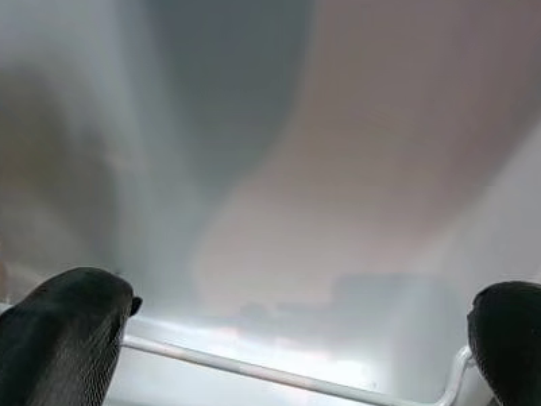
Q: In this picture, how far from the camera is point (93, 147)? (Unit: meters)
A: That's 0.223 meters.
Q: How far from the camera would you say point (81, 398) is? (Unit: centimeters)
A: Maybe 7.6 centimeters.
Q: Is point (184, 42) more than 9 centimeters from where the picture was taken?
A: Yep
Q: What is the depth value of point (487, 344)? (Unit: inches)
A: Point (487, 344) sits about 3.8 inches away.
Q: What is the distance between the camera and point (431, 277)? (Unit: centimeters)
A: Roughly 21.7 centimeters from the viewpoint.
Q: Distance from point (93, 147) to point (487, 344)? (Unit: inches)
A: I'd say 6.9 inches.
